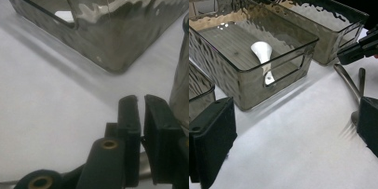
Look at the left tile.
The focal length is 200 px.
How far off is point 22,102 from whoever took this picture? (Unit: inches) Maybe 6.6 in.
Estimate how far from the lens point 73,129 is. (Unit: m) Maybe 0.147 m.
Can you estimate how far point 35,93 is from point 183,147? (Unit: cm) Roughly 13.4 cm.
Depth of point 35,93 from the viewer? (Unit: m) Depth: 0.170 m.
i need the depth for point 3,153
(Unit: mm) Point 3,153 sits about 147 mm away.
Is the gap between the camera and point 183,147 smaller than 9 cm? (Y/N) Y
